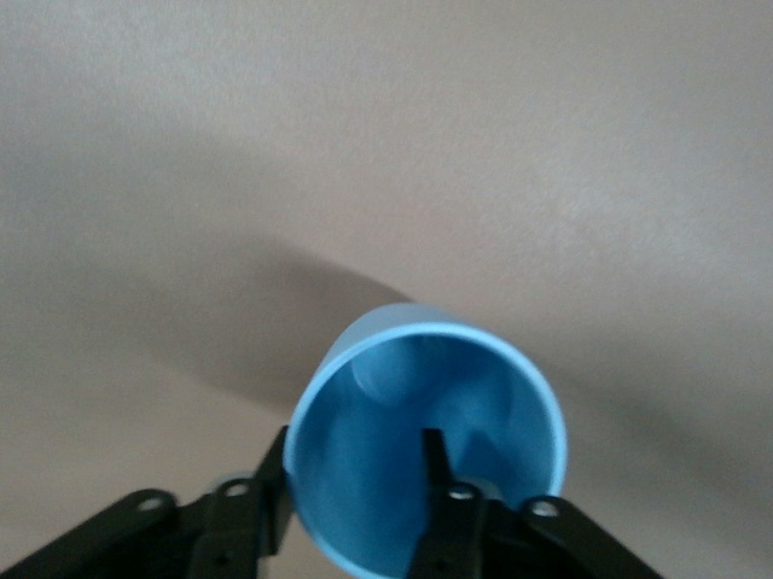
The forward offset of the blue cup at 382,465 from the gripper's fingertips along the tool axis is 1.9cm.
